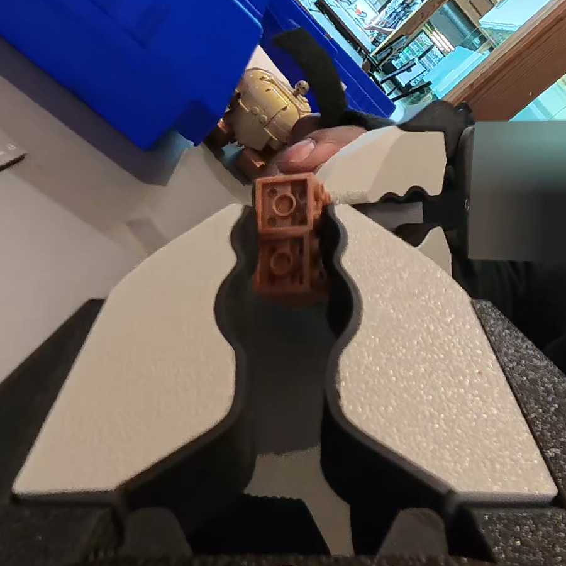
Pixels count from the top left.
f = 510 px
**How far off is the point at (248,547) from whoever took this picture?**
approximately 18.5 centimetres

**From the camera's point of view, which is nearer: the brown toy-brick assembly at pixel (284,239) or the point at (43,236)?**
the brown toy-brick assembly at pixel (284,239)

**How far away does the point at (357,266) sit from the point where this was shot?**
approximately 10.2 centimetres

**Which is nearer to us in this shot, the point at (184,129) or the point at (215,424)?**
the point at (215,424)

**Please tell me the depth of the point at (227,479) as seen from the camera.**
approximately 7.5 centimetres

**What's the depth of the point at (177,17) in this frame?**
approximately 24.6 centimetres

